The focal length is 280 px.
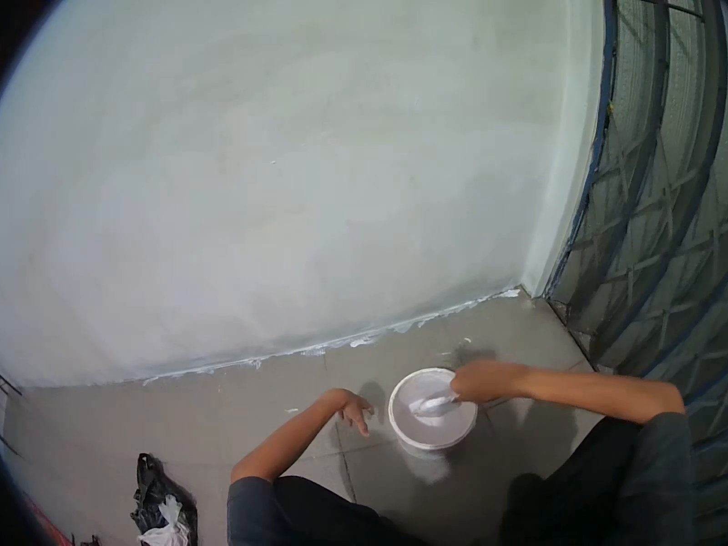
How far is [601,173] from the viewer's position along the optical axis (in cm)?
51.7

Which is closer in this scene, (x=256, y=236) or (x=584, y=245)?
(x=256, y=236)

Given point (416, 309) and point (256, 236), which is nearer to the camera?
point (256, 236)

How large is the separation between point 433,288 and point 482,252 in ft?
0.603

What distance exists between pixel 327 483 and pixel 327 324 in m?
0.469

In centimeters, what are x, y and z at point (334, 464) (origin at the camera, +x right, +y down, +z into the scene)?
(-8.8, 48.9, 59.8)

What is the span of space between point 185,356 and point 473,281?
38.85 inches

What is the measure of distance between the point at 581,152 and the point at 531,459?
0.799 m

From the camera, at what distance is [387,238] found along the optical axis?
0.681m

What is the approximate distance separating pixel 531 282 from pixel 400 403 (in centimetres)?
61.6

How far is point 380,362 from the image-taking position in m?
0.813

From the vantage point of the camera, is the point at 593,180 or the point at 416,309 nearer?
the point at 593,180

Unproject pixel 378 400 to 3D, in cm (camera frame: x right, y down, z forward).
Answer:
(3.3, 34.7, 71.0)

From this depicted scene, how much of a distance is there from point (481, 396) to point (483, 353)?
1.574 ft

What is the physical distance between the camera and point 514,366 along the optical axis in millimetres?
324

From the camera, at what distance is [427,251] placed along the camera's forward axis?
736 mm

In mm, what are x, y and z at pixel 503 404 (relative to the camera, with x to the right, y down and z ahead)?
(367, 357, 628)

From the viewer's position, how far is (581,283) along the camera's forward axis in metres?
0.725

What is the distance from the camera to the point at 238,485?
0.259 meters

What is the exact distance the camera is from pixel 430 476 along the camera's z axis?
53.0 cm

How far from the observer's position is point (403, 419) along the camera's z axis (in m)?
0.666
